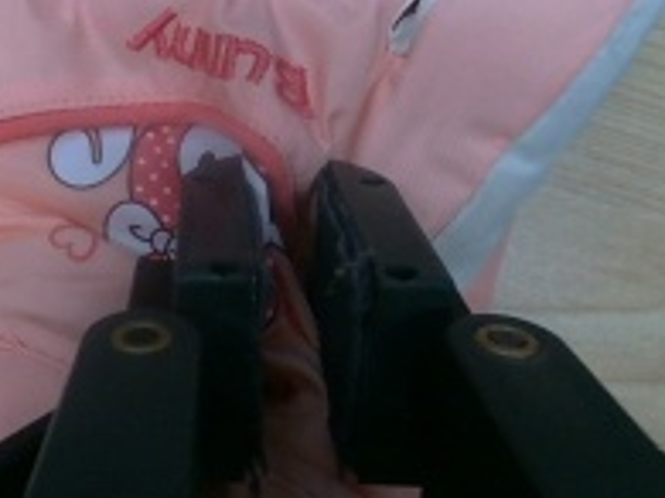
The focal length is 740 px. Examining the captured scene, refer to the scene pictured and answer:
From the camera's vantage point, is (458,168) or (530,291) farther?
(530,291)

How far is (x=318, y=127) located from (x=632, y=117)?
77mm

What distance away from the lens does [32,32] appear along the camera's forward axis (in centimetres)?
11.2

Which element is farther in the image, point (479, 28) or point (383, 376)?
point (479, 28)

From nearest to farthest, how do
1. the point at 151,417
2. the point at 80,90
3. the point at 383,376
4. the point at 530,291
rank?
the point at 151,417 → the point at 383,376 → the point at 80,90 → the point at 530,291

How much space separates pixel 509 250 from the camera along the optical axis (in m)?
0.15

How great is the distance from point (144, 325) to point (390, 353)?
2.6 centimetres

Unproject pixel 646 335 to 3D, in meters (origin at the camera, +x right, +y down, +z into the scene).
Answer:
(0.056, 0.015, 0.148)

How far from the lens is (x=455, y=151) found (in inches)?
4.60

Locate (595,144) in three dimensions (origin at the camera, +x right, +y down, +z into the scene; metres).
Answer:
(0.052, -0.021, 0.158)

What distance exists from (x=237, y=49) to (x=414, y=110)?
0.097 feet

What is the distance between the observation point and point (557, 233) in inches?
5.89

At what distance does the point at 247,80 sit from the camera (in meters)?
0.12

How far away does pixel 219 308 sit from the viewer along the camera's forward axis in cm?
7.5

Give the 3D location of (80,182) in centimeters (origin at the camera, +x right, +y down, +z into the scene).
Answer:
(-3.7, -1.0, 10.6)

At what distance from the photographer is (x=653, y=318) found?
0.15m

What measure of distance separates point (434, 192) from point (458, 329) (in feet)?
0.14

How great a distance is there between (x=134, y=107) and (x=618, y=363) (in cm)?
9.7

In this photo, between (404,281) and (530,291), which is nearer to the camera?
(404,281)

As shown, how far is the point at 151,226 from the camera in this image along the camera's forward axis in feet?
0.35

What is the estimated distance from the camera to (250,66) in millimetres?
115

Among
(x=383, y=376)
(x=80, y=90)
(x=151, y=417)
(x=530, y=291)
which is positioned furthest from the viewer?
(x=530, y=291)
